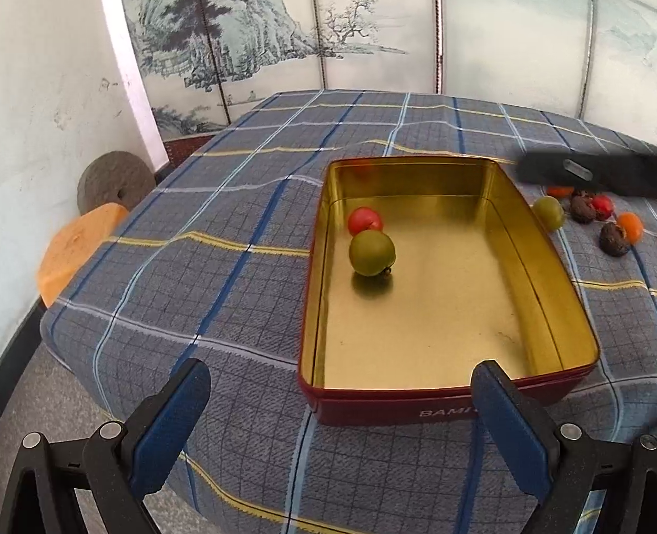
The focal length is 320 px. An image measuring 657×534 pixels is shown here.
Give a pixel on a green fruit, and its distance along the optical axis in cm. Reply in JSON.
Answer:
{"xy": [372, 253], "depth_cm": 23.9}

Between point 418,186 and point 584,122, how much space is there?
1.911 feet

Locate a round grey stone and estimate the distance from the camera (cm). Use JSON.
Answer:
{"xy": [115, 181], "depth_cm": 128.5}

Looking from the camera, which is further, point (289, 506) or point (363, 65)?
point (363, 65)

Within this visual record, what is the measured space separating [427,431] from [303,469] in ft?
0.251

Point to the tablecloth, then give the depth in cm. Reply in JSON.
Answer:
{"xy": [233, 249], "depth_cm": 30.4}

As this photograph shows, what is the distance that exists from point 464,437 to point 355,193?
0.822ft

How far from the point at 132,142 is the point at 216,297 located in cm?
166.9

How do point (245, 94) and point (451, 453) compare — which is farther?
point (245, 94)

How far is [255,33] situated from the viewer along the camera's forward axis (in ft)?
3.373

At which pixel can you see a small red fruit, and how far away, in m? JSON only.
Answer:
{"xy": [365, 220], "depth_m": 0.266}

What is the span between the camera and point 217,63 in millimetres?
1152

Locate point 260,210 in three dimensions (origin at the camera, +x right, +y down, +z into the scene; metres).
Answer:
(-0.071, -0.060, 0.332)

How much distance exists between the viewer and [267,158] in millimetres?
440

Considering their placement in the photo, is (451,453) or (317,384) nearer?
(451,453)

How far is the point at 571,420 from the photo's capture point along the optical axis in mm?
146

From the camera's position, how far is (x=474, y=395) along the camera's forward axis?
10.3 centimetres

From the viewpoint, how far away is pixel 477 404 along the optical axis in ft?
0.324

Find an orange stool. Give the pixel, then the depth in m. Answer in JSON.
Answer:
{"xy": [75, 249], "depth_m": 0.640}

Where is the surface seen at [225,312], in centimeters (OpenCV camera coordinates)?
(-8.3, 3.6, 24.9)

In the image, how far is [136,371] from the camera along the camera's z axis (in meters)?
0.213

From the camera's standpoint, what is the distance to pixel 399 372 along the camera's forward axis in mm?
198

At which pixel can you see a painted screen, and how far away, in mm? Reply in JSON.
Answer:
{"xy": [338, 18], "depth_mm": 894}
